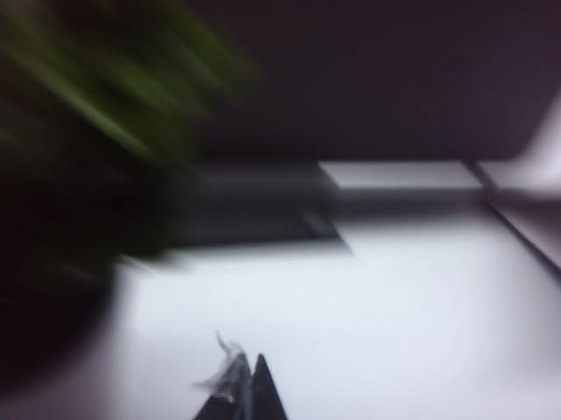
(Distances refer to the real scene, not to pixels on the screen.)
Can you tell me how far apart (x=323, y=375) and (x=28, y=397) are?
0.841ft

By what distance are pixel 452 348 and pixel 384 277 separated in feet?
0.35

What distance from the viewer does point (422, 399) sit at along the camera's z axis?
15.20 inches

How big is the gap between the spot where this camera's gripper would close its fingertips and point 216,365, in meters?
0.31

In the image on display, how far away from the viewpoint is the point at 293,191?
570 millimetres

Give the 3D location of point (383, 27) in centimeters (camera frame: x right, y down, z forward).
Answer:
(11.7, -22.5, 48.9)

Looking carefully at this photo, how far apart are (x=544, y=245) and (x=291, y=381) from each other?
44.1 centimetres

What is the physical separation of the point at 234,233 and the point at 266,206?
0.231 ft

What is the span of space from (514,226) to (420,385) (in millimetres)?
348

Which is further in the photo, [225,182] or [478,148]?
[478,148]

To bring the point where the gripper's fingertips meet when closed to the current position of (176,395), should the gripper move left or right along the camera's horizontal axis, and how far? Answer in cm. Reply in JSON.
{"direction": "left", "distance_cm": 8.9}

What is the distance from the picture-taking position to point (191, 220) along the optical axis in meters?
0.51

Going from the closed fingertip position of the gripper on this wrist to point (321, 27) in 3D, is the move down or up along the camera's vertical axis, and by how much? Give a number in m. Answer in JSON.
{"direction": "up", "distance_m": 0.255}

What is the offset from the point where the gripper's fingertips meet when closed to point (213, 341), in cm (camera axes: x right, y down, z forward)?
(-6.5, 9.2, 30.0)

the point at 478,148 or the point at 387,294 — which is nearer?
the point at 387,294

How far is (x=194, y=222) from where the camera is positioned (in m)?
0.51

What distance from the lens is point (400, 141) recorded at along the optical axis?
611 mm

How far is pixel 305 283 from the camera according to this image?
1.535ft

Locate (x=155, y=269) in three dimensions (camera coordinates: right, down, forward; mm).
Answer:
(-148, 65, 447)

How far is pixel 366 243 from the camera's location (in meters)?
0.54

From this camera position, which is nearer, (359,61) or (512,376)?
(512,376)

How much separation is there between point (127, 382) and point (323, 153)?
39.0 centimetres

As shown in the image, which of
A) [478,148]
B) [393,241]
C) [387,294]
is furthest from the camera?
[478,148]

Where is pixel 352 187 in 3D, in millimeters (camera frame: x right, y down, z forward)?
(103, -37, 629)

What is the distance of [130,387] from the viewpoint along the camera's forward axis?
0.35 meters

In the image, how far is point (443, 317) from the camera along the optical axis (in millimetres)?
466

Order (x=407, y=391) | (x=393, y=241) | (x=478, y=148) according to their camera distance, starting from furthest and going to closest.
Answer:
1. (x=478, y=148)
2. (x=393, y=241)
3. (x=407, y=391)
